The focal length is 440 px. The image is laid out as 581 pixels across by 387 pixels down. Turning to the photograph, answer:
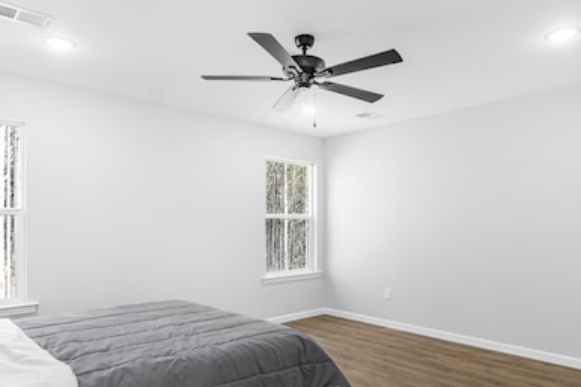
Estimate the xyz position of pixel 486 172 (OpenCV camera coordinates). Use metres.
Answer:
(2.08, -0.21, 4.60)

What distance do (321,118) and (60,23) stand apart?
2.96m

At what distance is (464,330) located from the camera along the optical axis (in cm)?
466

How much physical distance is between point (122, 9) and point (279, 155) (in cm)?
324

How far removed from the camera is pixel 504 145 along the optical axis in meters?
4.46

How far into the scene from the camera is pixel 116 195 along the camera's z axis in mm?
4359

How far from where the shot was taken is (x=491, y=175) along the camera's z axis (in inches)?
179

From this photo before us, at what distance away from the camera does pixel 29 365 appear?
1941mm

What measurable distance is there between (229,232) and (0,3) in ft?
10.3

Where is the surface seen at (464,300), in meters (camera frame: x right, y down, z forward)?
(1.91, 1.18, 4.68)

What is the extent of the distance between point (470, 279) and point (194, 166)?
3279 mm

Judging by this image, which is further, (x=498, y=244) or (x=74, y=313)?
(x=498, y=244)

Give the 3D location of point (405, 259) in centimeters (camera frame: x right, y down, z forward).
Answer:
(141, 82, 527)

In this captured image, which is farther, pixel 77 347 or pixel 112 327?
pixel 112 327

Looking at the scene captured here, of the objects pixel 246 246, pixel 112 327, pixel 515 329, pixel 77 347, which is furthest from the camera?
pixel 246 246

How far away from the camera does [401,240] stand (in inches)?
210

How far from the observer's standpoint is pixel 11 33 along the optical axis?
10.1ft

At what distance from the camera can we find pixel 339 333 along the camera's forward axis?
5.08 meters

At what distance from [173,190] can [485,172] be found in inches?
131

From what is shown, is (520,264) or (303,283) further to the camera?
(303,283)

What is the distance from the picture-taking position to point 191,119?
501 centimetres

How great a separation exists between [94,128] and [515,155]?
412cm

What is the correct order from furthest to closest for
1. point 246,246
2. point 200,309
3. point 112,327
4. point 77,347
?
point 246,246 > point 200,309 > point 112,327 > point 77,347
